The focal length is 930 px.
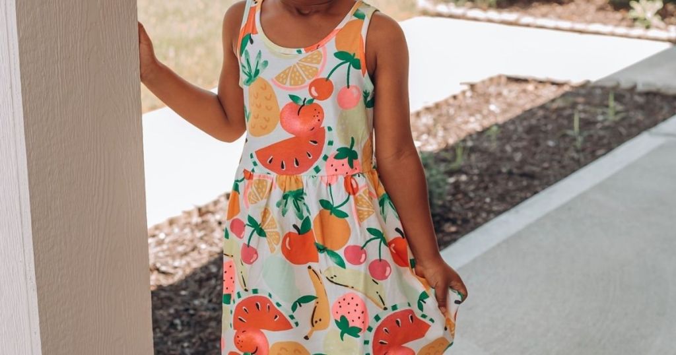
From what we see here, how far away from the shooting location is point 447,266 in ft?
6.24

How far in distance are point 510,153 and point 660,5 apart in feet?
12.6

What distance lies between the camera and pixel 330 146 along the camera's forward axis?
179 cm

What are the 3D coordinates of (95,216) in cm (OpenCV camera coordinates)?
(-39, 6, 150)

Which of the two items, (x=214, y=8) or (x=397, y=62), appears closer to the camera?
(x=397, y=62)

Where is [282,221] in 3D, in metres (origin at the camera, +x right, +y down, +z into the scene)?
(-0.11, 0.08, 1.80)

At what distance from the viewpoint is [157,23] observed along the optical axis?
24.7 ft

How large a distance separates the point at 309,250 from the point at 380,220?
15 cm

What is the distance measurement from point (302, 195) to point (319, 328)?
0.89 ft

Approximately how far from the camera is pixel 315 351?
187 cm

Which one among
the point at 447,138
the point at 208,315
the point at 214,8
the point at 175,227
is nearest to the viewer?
the point at 208,315

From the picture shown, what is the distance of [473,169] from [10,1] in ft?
12.8

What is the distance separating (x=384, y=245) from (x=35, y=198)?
2.29ft

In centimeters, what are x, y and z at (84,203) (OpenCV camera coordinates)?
(-40, 4, 148)

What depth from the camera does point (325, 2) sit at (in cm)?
175

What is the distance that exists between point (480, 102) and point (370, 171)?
175 inches

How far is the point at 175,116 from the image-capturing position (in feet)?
17.8

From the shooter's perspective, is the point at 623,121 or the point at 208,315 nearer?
the point at 208,315

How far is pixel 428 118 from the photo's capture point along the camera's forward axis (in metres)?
5.79

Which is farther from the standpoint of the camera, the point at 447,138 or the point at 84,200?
the point at 447,138

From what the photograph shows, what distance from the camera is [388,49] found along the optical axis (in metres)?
1.75

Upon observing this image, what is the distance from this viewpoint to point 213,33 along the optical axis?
729 centimetres

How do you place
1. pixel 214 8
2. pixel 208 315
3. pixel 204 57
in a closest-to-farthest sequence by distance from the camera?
pixel 208 315
pixel 204 57
pixel 214 8
